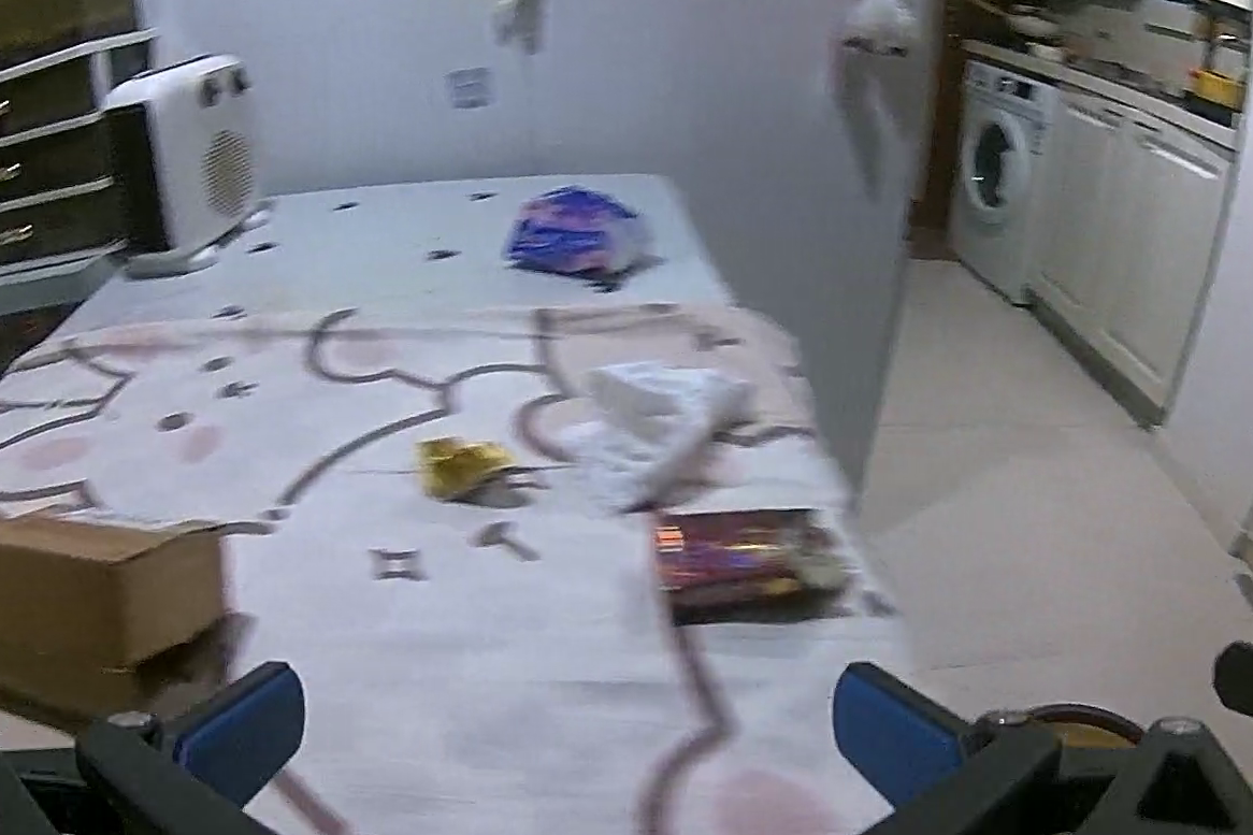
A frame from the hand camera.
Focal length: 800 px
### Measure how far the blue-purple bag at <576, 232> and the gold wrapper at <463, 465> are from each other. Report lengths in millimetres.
Looks like 368 mm.

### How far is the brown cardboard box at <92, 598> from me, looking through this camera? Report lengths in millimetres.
About 302 mm.

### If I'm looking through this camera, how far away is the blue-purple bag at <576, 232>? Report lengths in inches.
I'd say 29.4 in.

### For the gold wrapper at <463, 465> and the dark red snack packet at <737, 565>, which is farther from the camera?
The gold wrapper.

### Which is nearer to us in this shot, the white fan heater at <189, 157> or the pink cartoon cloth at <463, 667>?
Closer: the pink cartoon cloth

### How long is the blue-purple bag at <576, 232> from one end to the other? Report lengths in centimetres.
It measures roughly 13.6 cm.

